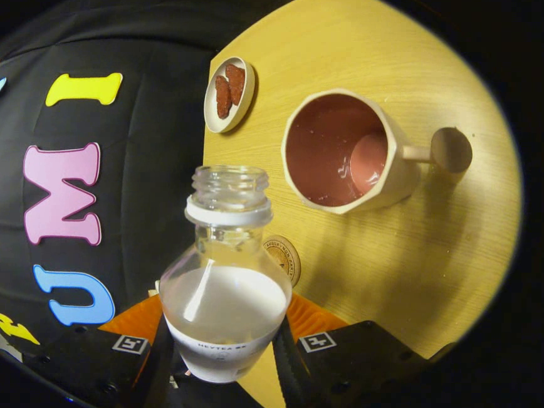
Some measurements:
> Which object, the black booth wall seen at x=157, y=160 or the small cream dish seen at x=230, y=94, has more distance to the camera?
black booth wall
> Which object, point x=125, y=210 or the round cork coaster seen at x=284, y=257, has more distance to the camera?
point x=125, y=210
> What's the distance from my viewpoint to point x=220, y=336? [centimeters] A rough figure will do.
7
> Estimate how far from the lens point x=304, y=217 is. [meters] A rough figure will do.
0.29
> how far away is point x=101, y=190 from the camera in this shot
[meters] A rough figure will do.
0.46
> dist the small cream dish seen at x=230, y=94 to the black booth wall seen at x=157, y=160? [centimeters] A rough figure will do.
35
